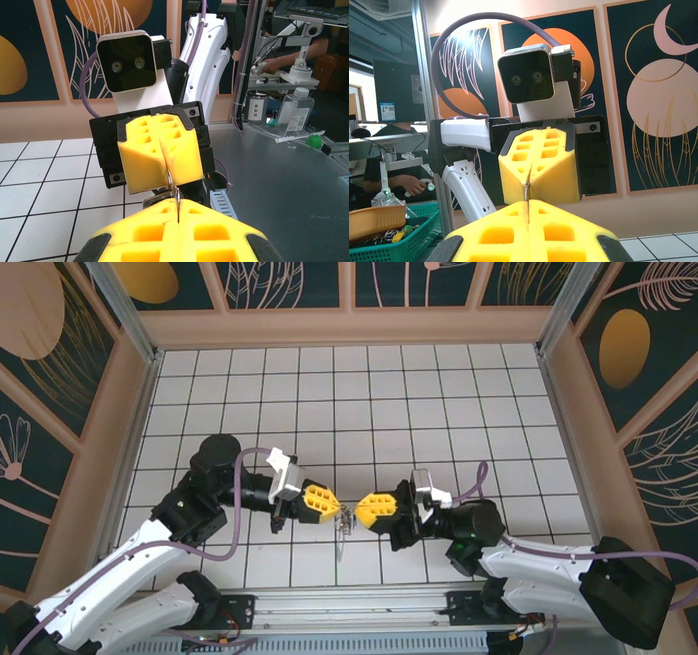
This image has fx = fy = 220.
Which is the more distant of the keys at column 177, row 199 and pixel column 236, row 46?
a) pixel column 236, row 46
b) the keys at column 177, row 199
a) pixel column 236, row 46
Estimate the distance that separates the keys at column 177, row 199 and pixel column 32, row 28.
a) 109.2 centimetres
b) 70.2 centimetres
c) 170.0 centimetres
b) 70.2 centimetres
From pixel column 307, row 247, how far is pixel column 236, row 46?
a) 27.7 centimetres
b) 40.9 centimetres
b) 40.9 centimetres
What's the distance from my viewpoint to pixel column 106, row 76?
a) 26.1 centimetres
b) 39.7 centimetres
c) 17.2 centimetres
c) 17.2 centimetres
